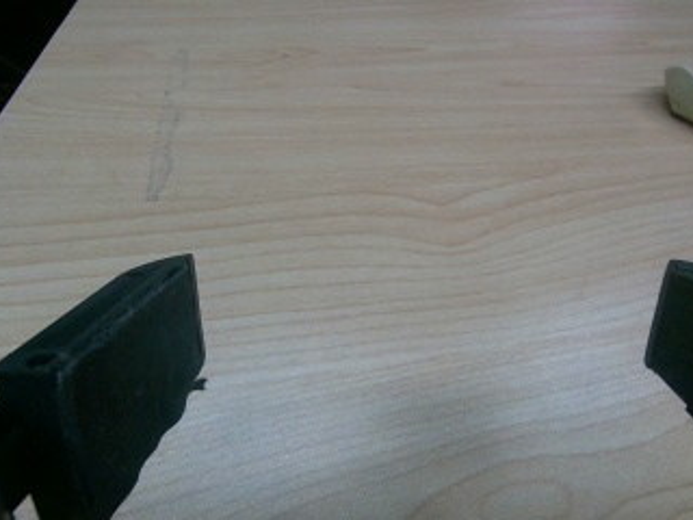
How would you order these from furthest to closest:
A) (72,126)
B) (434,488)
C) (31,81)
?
1. (31,81)
2. (72,126)
3. (434,488)

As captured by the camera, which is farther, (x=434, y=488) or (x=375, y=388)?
(x=375, y=388)

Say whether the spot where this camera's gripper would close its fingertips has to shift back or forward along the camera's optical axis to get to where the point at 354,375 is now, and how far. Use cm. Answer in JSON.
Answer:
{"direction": "forward", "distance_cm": 3.1}

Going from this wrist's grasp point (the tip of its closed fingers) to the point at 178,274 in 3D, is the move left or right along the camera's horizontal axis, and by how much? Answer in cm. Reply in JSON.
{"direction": "left", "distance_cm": 4.7}

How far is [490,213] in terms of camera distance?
0.647 ft

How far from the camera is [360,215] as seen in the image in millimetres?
196

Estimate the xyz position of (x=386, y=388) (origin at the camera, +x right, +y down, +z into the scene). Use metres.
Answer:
(0.012, 0.039, 0.140)

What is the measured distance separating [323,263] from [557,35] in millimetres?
294

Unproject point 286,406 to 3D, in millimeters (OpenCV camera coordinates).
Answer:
(-17, 42, 136)

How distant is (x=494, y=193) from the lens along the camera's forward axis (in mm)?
207

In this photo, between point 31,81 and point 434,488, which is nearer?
point 434,488

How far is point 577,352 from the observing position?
14.9 cm

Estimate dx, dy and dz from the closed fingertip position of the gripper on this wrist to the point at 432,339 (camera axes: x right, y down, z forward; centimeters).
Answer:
(1.0, 1.8, 4.0)

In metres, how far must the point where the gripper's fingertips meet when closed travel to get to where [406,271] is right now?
0.061

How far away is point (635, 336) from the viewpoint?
152 mm

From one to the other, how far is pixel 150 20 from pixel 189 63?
8.1 cm

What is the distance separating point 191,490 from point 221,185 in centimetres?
12.7

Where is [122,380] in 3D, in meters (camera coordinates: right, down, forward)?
(-0.031, 0.017, 0.067)

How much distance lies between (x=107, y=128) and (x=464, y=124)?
0.182m

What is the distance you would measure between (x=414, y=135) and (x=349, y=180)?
0.052 m

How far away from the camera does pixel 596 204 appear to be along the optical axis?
20.2 cm

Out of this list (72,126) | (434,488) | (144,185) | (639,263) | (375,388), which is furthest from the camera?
(72,126)

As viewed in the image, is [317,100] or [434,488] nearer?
[434,488]

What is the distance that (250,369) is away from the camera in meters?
0.145

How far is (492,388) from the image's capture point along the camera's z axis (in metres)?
0.140

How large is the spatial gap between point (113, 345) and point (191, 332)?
0.82 inches

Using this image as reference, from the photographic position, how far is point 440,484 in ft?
0.396
